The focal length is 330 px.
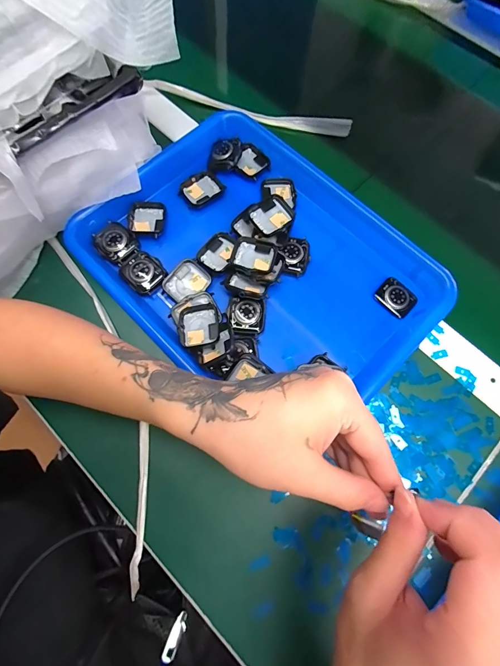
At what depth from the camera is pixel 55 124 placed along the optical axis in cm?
26.3

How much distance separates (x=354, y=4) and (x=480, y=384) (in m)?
0.641

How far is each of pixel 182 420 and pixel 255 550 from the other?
0.166 metres

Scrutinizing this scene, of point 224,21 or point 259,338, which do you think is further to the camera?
point 224,21

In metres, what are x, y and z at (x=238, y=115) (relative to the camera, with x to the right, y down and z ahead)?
(-0.014, -0.248, 0.370)

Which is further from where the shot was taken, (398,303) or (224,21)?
(224,21)

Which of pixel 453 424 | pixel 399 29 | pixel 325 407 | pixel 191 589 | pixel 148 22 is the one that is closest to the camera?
pixel 325 407

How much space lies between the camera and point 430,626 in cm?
14.1

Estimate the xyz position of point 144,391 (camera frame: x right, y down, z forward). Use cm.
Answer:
(-6.4, 3.5, 20.0)

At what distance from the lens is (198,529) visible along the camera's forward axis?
0.285 metres

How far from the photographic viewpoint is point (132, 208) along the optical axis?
1.168ft

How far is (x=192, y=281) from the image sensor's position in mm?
338

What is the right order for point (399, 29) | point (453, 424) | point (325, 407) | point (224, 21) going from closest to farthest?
point (325, 407) < point (453, 424) < point (399, 29) < point (224, 21)

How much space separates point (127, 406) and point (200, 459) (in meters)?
0.110

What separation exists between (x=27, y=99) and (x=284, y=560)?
1.353ft

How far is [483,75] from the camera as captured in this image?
18.76 inches

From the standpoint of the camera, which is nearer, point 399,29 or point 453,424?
point 453,424

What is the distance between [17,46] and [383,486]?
0.369 meters

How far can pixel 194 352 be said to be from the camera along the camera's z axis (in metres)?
0.305

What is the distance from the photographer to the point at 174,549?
280mm

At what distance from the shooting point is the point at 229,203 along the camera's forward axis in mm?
372

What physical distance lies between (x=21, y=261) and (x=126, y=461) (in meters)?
0.225

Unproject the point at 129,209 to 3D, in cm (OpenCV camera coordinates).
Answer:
(-13.1, -13.4, 35.6)
